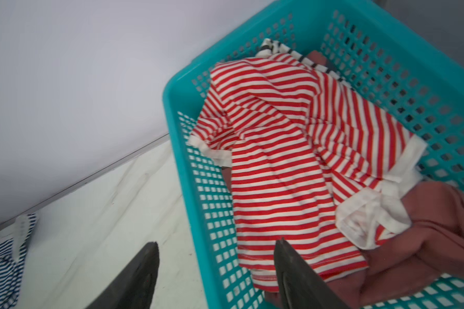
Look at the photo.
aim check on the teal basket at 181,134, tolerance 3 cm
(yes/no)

no

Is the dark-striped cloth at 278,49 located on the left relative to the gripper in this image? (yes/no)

no

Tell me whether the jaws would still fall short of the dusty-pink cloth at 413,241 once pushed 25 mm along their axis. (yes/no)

yes

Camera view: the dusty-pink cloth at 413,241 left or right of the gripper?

right

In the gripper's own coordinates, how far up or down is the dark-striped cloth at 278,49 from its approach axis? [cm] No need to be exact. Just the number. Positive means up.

10

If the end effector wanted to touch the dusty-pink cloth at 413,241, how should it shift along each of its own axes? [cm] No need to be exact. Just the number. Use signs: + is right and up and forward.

[18, -5, 5]

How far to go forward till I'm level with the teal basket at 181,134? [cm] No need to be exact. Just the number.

16

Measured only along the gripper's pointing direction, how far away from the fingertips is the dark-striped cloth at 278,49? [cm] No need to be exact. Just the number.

20

